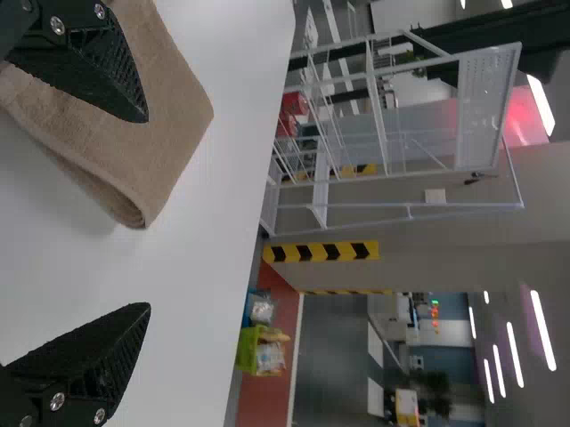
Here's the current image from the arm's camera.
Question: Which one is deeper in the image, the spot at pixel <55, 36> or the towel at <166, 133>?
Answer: The towel at <166, 133>

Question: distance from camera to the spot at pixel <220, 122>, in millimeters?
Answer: 532 mm

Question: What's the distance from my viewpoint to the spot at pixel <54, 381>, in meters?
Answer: 0.101 m

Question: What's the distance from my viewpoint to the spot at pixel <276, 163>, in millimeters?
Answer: 2578 mm

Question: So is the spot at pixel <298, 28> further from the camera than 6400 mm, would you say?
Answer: No

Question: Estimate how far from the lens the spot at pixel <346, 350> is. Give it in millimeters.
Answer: 4681 mm

